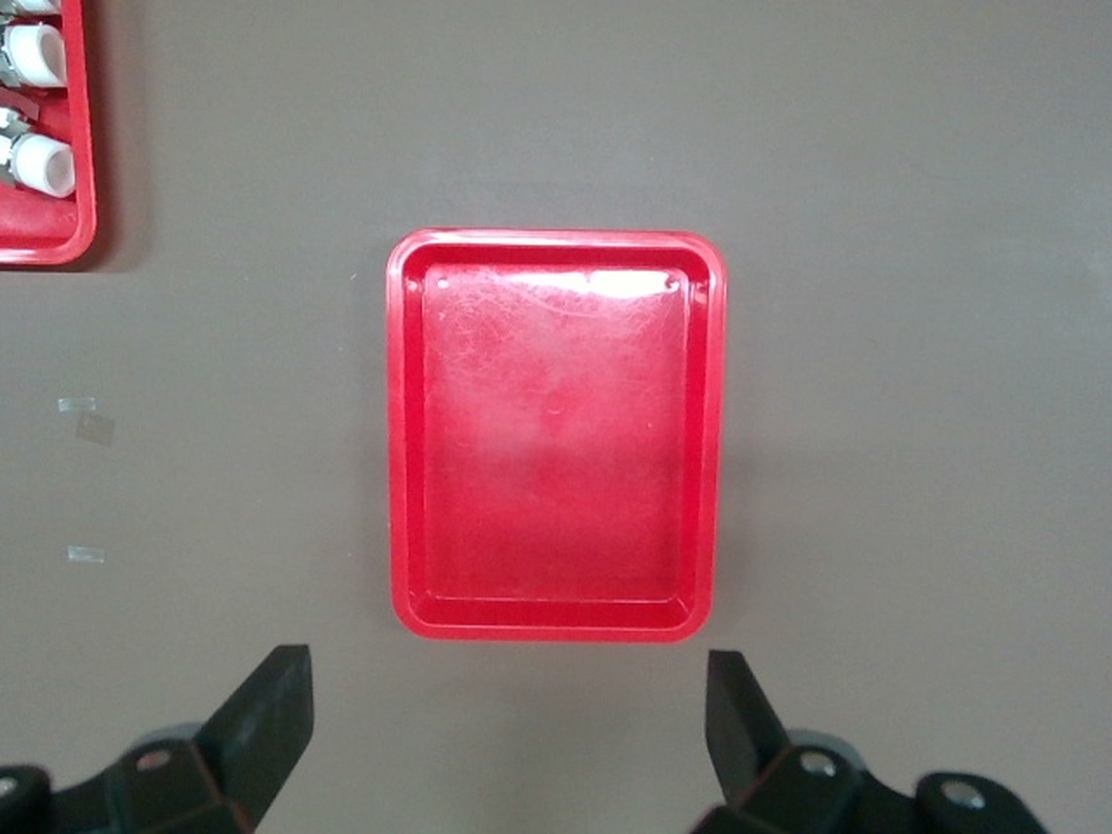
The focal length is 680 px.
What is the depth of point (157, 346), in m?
0.56
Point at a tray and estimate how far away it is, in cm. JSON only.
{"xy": [402, 435], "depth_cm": 53.7}
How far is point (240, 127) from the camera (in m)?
0.54
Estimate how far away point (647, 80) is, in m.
0.53
